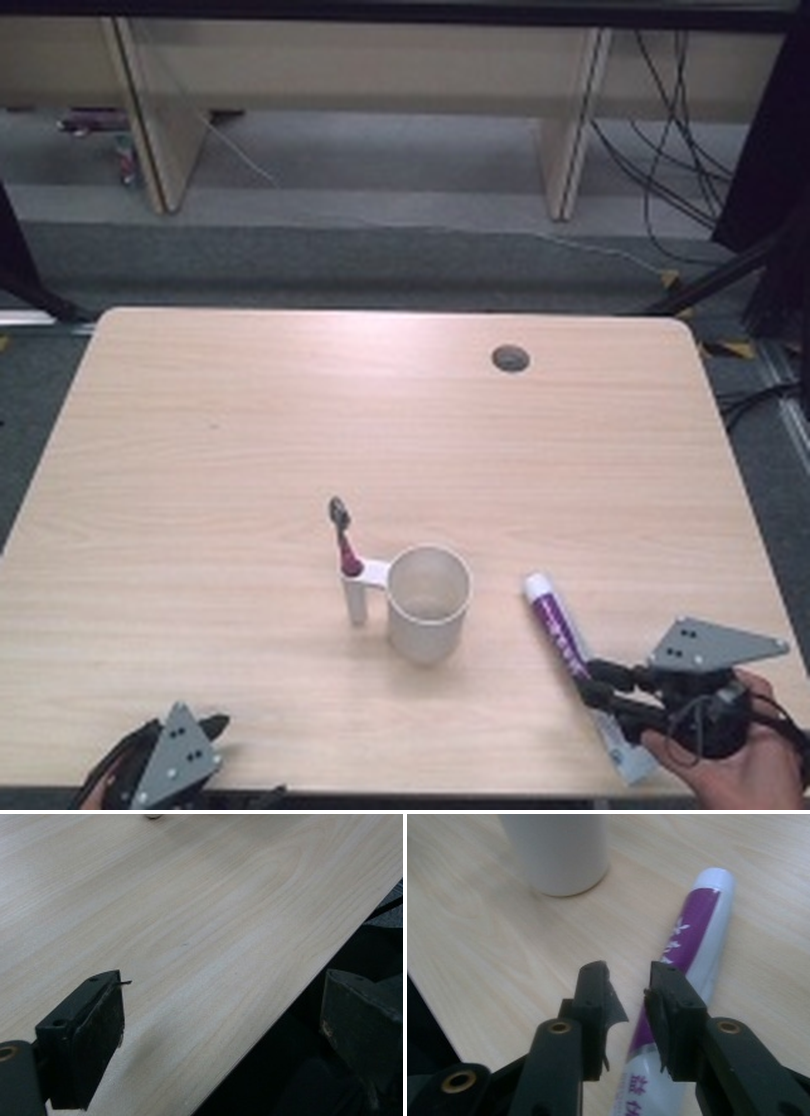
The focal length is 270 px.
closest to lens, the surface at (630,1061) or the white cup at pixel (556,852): The surface at (630,1061).
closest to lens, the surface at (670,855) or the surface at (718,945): The surface at (718,945).
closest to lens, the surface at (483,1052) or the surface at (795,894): The surface at (483,1052).
